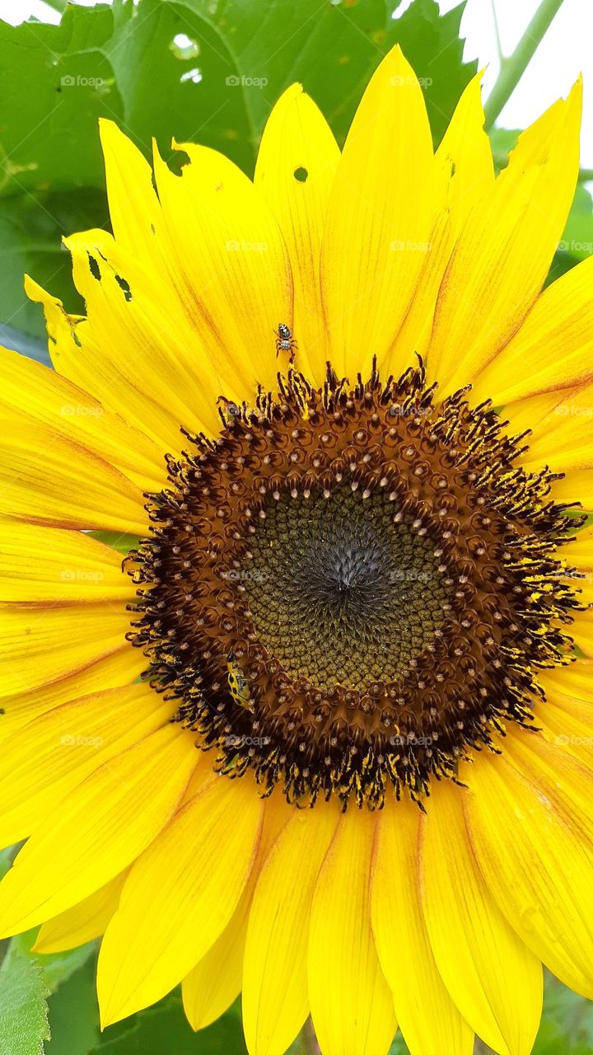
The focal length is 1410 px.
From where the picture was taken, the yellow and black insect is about 9 in away.
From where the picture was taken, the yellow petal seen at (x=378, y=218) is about 8 in away.
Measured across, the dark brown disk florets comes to 3 in.
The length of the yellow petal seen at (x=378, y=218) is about 2 in.
